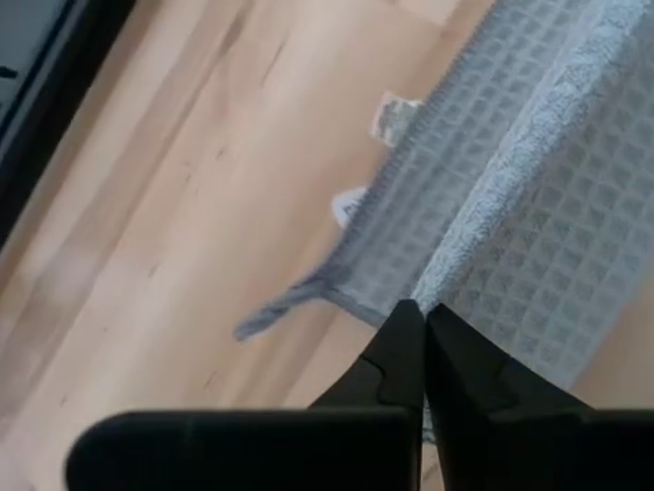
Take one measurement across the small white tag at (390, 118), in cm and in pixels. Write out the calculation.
True size ~ 1.7 cm
Edges: (379, 138), (403, 98)
Apparent size = sqrt((403 - 379)**2 + (138 - 98)**2) = 47 px
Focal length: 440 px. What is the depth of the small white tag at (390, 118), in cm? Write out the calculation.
Distance from the camera = focal length * true size / apparent size = 440 * 1.7 / 47 = 15.9 cm
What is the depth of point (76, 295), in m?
0.207
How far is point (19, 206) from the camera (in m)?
0.225
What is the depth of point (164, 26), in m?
0.205
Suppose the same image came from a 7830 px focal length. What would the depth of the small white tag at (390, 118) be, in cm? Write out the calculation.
Distance from the camera = focal length * true size / apparent size = 7830 * 1.7 / 47 = 283.2 cm
